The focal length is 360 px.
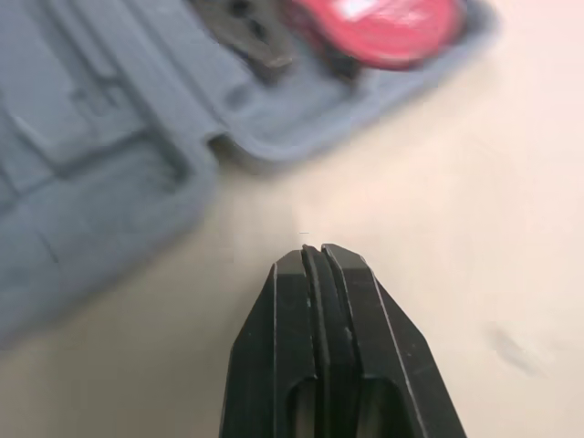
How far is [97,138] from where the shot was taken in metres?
0.107

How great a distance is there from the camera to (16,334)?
94 mm

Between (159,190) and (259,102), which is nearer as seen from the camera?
(159,190)

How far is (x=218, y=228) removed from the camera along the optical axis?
0.112 metres

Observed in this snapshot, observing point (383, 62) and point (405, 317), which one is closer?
point (405, 317)

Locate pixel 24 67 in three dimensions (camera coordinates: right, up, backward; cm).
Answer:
(-8.1, 4.6, -10.8)

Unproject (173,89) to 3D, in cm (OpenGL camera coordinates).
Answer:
(-3.6, 4.0, -10.9)

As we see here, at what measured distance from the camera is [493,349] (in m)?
0.110

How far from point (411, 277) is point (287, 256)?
0.156 feet

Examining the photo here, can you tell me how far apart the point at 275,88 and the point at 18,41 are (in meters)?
0.080

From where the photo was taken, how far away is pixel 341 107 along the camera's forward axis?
122 mm

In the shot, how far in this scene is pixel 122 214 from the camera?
97mm

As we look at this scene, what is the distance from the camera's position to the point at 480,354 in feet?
0.358

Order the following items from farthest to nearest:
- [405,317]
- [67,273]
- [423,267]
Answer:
[423,267] → [67,273] → [405,317]

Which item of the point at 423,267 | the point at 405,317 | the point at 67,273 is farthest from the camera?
the point at 423,267

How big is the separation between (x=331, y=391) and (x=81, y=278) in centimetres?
7.3

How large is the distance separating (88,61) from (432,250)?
0.126m

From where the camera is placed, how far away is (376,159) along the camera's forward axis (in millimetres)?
128

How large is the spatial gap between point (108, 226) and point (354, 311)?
6.9 centimetres

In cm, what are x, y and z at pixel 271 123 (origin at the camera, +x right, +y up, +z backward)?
(-0.7, 3.2, -11.8)

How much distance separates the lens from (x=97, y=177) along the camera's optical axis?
10.4cm

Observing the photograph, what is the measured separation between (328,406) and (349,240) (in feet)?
0.212

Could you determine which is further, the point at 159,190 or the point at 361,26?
the point at 361,26
